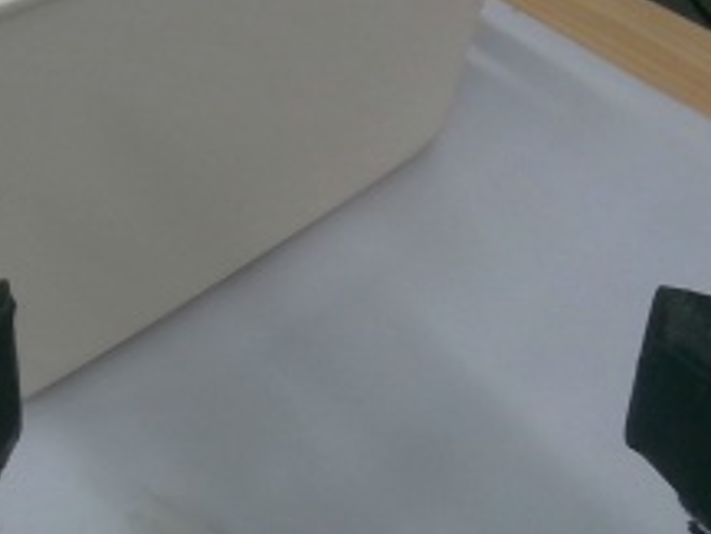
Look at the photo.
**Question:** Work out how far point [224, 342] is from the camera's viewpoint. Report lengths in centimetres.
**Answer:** 25.4 centimetres

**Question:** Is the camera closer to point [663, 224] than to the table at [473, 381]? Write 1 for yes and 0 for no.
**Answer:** 0

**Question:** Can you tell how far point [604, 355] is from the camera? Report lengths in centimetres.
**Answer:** 27.0 centimetres

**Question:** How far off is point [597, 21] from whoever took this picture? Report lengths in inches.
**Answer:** 17.1 inches

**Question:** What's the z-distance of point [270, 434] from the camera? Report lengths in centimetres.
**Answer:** 23.5 centimetres

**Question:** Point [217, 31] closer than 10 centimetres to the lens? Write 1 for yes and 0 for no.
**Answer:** 0

